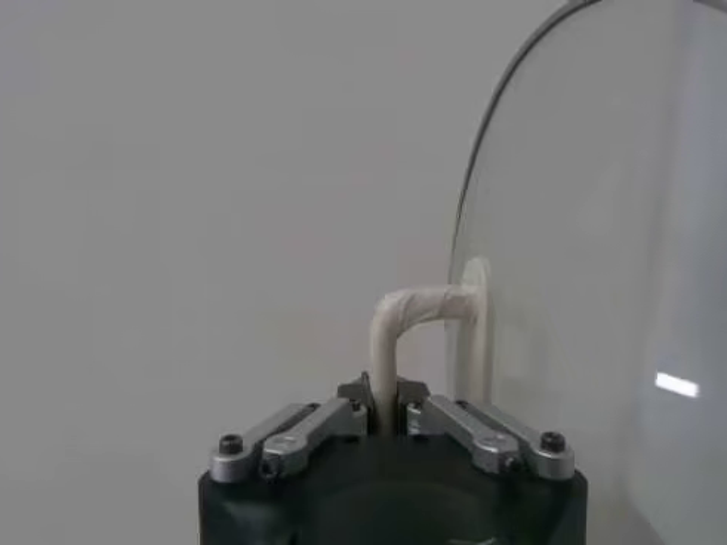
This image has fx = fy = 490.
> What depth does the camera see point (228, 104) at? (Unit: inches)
About 19.8 inches
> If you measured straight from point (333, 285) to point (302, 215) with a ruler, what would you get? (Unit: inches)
About 3.1 inches
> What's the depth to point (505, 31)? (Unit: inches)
About 18.7 inches
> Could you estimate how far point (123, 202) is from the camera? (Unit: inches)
About 20.2 inches
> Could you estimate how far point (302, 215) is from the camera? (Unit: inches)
About 20.0 inches
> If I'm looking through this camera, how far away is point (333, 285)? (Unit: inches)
About 20.0 inches
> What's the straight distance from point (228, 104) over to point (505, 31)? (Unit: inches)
About 11.2 inches
